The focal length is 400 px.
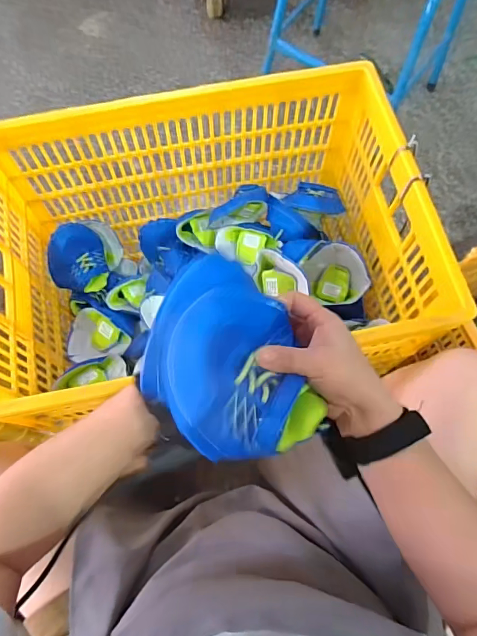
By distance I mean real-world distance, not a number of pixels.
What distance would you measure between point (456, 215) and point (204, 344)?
1041 mm

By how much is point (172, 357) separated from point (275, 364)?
7.9 centimetres

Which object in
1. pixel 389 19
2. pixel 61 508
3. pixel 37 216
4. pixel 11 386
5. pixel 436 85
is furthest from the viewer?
pixel 389 19

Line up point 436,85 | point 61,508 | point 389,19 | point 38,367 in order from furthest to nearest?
1. point 389,19
2. point 436,85
3. point 38,367
4. point 61,508

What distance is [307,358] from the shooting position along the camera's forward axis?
0.303 m

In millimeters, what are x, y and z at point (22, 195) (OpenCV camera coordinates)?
(-409, -215, 777)

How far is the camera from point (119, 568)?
0.423 metres

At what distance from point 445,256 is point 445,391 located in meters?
0.186

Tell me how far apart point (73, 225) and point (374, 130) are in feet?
1.942

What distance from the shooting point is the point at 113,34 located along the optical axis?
1.361 metres

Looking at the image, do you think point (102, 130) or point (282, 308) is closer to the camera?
point (282, 308)

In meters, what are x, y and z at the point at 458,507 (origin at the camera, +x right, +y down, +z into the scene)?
(0.174, 0.155, 0.301)

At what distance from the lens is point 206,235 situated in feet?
2.908

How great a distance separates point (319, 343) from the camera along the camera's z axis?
0.321m

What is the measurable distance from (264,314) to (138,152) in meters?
0.550

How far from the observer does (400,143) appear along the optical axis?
64.1 centimetres

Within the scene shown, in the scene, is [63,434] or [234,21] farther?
[234,21]

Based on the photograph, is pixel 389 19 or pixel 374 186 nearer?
pixel 374 186

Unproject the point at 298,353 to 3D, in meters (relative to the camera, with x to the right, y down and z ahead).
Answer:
(0.045, 0.032, 0.303)

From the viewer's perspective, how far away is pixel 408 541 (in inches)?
12.72

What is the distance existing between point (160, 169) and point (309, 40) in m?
0.905

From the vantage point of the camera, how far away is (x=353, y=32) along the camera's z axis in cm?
135.9

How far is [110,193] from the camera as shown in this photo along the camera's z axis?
2.704 ft
